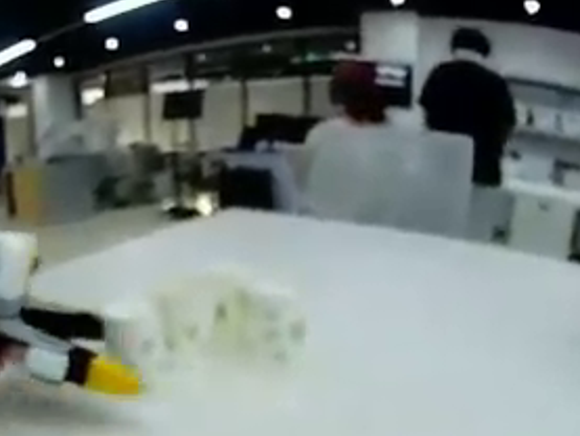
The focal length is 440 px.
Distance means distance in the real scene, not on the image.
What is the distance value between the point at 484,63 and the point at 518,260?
1648 millimetres

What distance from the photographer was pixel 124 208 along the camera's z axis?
5.779 meters

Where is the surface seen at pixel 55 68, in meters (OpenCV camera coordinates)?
(-3.320, -2.412, 5.745)

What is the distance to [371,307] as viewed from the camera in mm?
609

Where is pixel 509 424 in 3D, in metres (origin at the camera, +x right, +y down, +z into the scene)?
(0.214, 0.173, 0.344)

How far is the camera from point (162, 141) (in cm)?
591.3

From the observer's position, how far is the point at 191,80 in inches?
230.87

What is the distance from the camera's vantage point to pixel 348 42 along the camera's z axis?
18.085ft

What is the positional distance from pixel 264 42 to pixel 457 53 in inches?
158.00

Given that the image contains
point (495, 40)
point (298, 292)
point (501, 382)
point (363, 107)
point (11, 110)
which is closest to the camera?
point (501, 382)

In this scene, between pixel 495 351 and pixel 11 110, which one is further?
pixel 11 110

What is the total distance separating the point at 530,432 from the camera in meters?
0.329

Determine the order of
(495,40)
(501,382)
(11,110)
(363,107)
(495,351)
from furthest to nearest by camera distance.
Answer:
(11,110) → (495,40) → (363,107) → (495,351) → (501,382)

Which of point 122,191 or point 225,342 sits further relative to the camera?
point 122,191

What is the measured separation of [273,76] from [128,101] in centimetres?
199.7

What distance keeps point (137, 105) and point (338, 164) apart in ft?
17.271

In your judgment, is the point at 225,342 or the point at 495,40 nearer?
the point at 225,342

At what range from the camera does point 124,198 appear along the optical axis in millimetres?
5890

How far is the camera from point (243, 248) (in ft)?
2.913

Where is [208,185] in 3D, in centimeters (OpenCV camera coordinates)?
(-104.3, -43.0, 570.6)

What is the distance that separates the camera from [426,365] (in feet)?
1.474

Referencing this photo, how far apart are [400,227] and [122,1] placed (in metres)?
4.441

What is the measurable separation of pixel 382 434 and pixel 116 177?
603.0 centimetres
